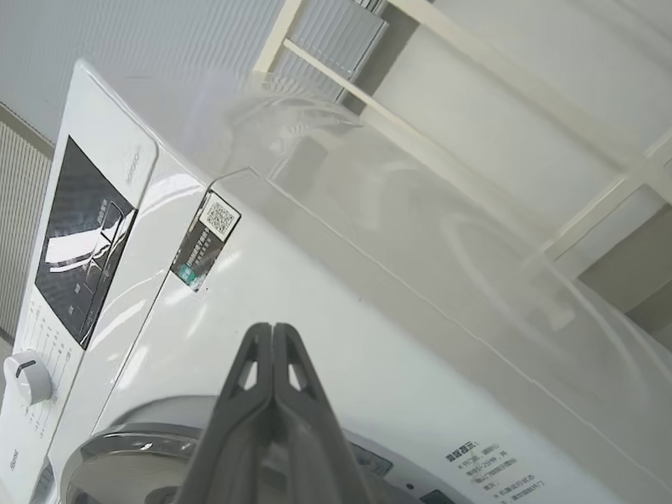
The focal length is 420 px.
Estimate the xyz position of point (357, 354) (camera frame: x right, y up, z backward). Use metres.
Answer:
(0.011, -0.055, -0.230)

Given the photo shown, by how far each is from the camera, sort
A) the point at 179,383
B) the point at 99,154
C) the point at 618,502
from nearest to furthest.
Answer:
the point at 618,502 → the point at 99,154 → the point at 179,383

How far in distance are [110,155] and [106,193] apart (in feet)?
0.083

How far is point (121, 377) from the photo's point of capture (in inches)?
12.05

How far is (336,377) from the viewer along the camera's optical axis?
0.792 ft

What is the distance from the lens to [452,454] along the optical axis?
0.776 ft

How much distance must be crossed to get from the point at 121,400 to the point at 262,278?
188 millimetres

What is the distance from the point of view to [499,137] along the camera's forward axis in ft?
3.194

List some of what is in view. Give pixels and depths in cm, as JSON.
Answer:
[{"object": "control panel", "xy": [83, 243], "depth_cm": 27.8}]

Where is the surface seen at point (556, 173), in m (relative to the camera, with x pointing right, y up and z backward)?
(0.458, 0.163, -0.978)

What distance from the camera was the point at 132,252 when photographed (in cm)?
26.2

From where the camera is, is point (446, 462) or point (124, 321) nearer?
point (446, 462)

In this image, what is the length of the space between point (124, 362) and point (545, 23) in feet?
3.142

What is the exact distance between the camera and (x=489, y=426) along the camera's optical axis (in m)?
0.225

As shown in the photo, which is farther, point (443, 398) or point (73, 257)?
point (73, 257)

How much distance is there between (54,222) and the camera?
0.287 meters

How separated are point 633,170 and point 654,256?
0.597 ft

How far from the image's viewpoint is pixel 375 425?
0.813 ft
